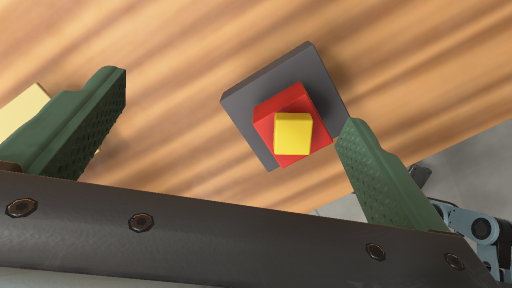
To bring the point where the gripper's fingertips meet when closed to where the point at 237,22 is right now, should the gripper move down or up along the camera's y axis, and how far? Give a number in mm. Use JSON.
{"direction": "up", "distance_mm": 136}

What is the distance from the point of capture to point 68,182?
0.061 metres

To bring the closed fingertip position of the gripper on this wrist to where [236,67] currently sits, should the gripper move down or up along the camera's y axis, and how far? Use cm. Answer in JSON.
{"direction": "up", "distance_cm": 8.5}

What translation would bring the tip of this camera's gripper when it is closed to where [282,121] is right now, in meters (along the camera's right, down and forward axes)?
(0.032, -0.004, 0.116)

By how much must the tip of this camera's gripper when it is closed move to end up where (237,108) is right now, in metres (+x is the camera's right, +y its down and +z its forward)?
(-0.013, -0.024, 0.188)

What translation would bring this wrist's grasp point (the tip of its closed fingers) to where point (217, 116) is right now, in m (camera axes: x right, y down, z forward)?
(-0.047, -0.023, 0.276)

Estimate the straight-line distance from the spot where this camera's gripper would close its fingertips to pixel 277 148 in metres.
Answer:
0.132

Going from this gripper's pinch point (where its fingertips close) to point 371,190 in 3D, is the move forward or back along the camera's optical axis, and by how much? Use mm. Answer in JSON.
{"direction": "back", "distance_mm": 28}

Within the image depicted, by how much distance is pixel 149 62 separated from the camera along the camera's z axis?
0.395 metres

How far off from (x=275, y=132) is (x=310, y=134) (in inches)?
1.26

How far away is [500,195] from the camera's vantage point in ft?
4.502

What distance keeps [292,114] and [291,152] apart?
36mm

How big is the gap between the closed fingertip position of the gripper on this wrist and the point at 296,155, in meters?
0.163

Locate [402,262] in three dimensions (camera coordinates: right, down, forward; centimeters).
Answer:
(3.2, 2.6, 6.6)

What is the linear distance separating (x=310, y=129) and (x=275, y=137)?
33 millimetres

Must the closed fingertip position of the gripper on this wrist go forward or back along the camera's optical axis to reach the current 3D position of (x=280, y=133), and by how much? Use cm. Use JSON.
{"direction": "forward", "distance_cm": 12.1}

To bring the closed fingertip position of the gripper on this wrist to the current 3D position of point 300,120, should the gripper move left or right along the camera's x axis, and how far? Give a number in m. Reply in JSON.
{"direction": "right", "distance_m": 0.048}

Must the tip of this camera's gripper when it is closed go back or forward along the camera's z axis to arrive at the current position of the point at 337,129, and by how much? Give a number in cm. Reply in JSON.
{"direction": "forward", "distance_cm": 19.9}

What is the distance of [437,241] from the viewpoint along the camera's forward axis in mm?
74

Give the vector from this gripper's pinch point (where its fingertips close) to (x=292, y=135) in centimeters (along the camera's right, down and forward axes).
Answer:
(4.1, 0.9, 12.2)
